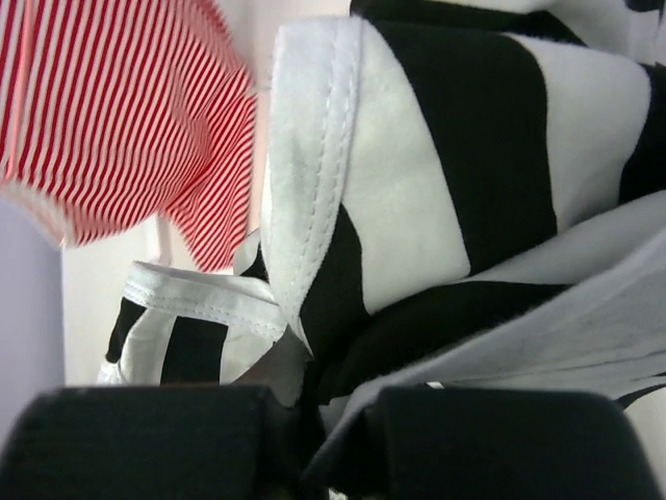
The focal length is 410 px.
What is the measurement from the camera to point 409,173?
0.086 metres

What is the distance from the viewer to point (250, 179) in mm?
562

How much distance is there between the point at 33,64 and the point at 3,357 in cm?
63.1

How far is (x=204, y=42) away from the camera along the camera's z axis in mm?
483

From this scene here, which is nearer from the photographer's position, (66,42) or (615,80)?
(615,80)

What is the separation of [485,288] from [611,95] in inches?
2.07

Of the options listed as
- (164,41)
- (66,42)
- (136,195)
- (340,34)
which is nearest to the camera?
(340,34)

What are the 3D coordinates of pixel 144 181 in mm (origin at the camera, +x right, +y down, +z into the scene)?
(-236, -89, 496)

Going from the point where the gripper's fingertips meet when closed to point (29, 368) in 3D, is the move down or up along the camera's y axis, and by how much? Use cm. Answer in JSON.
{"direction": "down", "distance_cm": 20.0}

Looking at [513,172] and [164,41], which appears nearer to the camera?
[513,172]

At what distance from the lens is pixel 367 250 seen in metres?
0.090

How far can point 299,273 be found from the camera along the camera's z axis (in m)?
0.093

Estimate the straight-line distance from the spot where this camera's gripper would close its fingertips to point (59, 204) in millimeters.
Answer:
401

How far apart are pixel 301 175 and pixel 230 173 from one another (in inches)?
20.21

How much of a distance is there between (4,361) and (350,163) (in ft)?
3.053

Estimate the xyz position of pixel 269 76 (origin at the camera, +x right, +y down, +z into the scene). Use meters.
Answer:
(-0.094, -0.246, 0.562)

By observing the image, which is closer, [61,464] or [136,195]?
[61,464]

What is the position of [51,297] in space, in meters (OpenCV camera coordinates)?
(-0.590, 0.089, 0.832)

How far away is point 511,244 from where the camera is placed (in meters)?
0.096

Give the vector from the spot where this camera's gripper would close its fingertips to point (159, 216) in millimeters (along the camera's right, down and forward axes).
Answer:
(-280, -80, 495)

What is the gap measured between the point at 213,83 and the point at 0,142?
24.4cm

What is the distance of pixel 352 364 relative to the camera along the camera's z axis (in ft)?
0.282

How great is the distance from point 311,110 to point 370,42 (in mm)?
18

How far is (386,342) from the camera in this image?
0.294ft

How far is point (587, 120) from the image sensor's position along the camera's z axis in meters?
0.092

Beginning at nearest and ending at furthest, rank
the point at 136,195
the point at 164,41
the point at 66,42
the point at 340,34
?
the point at 340,34 < the point at 66,42 < the point at 164,41 < the point at 136,195

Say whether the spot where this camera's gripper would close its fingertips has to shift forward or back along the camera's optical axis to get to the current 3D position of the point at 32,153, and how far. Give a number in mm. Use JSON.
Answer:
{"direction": "forward", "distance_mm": 234}
